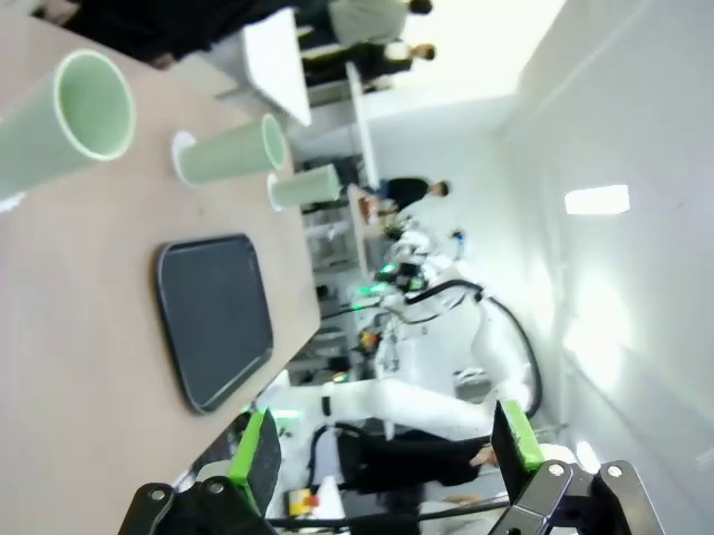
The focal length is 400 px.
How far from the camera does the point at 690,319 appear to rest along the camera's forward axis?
2244 mm

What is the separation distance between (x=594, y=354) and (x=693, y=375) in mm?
1426

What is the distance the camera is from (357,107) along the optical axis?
10.683ft

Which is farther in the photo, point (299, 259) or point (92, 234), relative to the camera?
point (299, 259)

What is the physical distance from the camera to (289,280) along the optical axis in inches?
40.78

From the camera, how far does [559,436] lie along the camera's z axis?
4456 mm

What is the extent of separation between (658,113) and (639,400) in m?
2.42

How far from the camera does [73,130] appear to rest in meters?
0.27

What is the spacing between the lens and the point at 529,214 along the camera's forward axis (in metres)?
4.88

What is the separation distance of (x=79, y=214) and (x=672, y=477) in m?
3.91

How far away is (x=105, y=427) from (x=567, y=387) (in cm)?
483.9

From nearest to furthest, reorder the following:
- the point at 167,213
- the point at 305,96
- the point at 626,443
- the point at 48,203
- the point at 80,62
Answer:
the point at 80,62 < the point at 48,203 < the point at 167,213 < the point at 305,96 < the point at 626,443

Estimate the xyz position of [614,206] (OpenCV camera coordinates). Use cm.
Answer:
(226.7, -59.0, 303.9)

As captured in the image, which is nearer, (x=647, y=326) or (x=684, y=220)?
(x=684, y=220)

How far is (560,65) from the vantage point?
331.8 cm

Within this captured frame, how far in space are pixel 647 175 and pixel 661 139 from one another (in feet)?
1.10

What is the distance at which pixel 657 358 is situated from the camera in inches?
103.94

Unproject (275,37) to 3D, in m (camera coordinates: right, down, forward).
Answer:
(-0.274, -0.793, 1.182)

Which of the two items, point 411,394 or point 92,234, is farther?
point 411,394

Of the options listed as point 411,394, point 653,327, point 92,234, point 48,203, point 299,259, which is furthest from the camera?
point 653,327

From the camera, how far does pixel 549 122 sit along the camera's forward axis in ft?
12.66

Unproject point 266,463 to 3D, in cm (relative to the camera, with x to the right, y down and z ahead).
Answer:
(-2.7, 5.8, 11.2)

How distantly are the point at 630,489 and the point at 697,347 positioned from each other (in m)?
3.22
